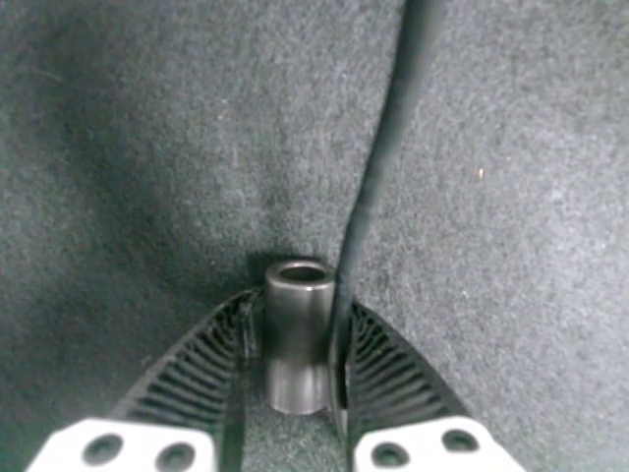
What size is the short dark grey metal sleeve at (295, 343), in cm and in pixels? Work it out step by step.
True size: about 4.0 cm
Edges: (292, 413), (300, 260)
Size in pixels = sqrt((300 - 292)^2 + (413 - 260)^2) = 153 px
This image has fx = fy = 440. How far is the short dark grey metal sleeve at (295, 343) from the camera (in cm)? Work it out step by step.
Depth = focal length * true size / size in pixels = 440 * 4.0 / 153 = 11.5 cm
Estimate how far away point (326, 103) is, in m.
0.112
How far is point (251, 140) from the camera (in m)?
0.116
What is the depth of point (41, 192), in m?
0.124
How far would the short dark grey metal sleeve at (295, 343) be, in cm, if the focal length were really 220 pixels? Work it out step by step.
Depth = focal length * true size / size in pixels = 220 * 4.0 / 153 = 5.8 cm
